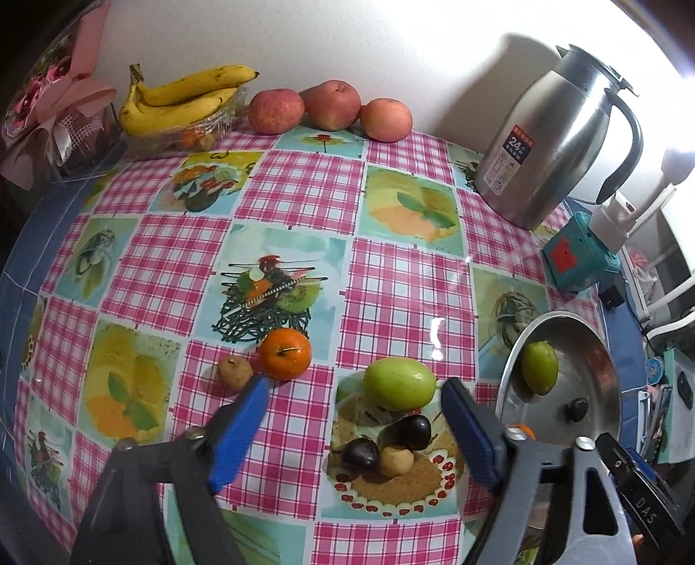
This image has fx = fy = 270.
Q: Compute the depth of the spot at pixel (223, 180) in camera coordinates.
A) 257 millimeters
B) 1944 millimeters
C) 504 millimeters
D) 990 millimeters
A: A
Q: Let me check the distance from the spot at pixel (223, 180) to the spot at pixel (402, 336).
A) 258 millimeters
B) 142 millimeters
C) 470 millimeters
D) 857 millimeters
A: A
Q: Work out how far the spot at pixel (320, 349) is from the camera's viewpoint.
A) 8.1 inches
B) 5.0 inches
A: A
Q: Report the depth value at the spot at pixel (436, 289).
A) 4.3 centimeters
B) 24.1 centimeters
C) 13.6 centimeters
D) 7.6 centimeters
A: B
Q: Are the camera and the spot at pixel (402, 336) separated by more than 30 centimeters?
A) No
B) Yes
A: A
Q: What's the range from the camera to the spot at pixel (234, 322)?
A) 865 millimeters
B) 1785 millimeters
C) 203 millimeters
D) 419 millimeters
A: C
